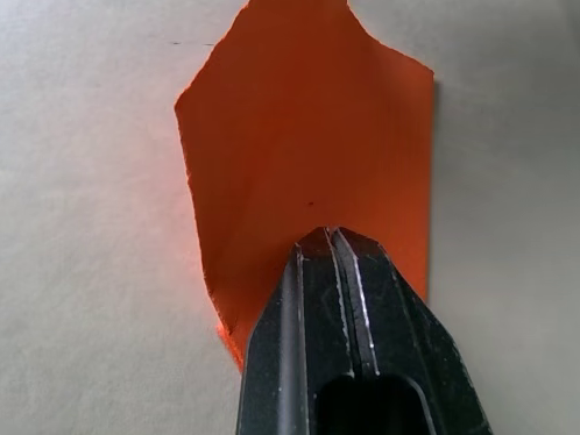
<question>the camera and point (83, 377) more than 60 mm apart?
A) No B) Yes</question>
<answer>B</answer>
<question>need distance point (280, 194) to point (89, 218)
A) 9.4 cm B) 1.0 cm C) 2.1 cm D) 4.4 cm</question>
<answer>D</answer>
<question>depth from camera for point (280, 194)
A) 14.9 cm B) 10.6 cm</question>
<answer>B</answer>
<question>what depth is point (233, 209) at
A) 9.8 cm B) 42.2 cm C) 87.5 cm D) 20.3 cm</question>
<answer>A</answer>
